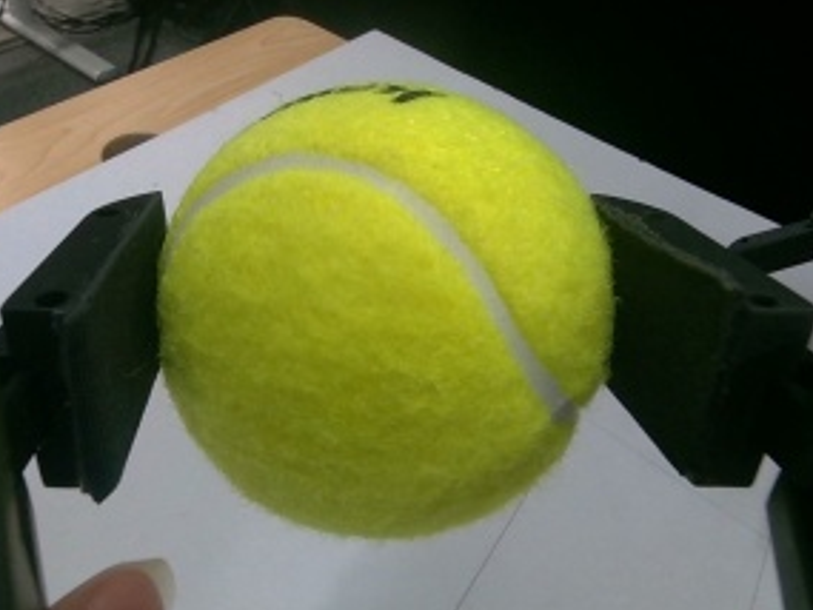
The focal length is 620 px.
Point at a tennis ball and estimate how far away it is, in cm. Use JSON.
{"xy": [386, 303], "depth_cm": 7.8}
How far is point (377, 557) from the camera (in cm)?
23.8
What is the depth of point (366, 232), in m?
0.078
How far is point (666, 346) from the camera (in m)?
0.089
